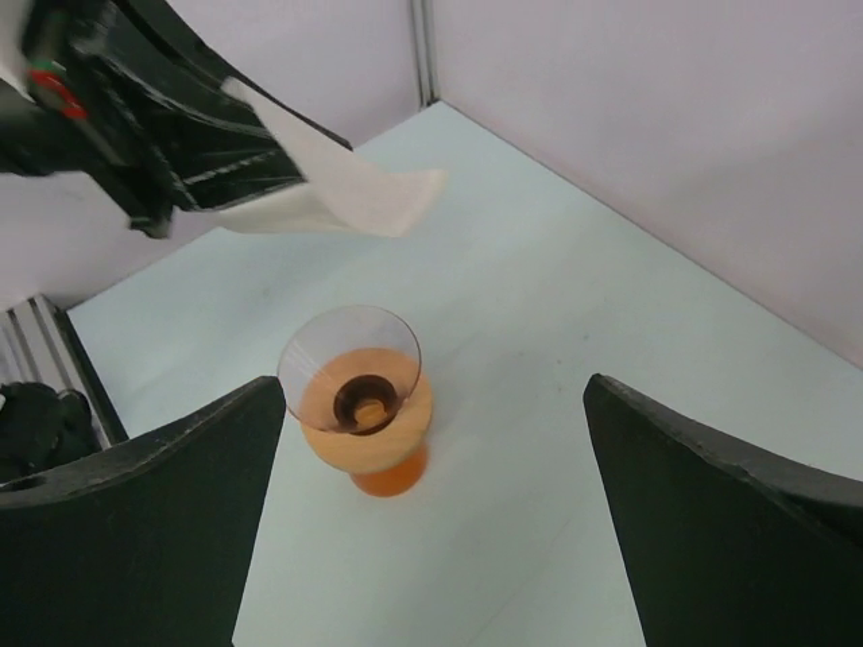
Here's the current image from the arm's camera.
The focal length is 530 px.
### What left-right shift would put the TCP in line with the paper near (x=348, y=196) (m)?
0.039 m to the left

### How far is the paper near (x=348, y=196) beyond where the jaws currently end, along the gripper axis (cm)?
about 11.4 cm

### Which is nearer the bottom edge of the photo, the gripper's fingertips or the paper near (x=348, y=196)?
the gripper's fingertips

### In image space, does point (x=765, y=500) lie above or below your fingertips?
below

